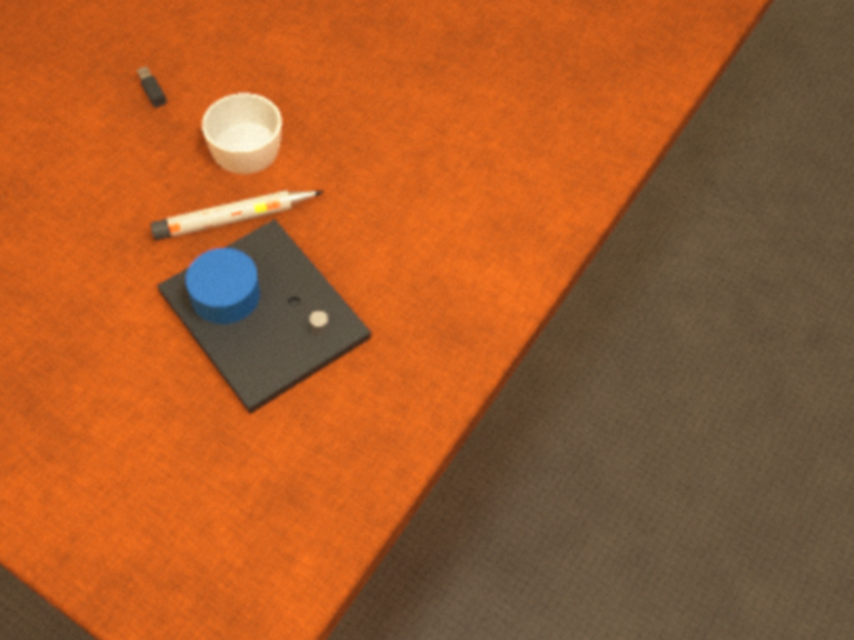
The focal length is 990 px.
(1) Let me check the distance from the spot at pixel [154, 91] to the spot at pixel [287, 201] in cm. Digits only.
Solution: 15
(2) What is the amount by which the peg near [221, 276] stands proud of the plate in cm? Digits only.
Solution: 2
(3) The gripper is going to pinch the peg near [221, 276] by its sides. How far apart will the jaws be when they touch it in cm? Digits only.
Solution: 5
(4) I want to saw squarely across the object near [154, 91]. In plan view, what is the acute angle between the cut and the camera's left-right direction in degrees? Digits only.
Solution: 34
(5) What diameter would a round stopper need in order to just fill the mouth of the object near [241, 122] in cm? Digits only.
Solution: 5
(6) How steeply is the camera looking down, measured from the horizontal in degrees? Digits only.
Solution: 58
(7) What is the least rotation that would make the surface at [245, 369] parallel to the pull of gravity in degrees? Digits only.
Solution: 90
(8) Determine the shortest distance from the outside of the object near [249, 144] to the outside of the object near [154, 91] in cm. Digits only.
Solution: 5
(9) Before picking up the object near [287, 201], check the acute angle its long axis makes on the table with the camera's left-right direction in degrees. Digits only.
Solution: 19
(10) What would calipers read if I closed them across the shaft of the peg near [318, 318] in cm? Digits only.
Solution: 1
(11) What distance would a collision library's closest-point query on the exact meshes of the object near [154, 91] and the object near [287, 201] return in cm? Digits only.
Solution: 12
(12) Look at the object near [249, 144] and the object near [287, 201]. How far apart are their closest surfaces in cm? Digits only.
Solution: 3
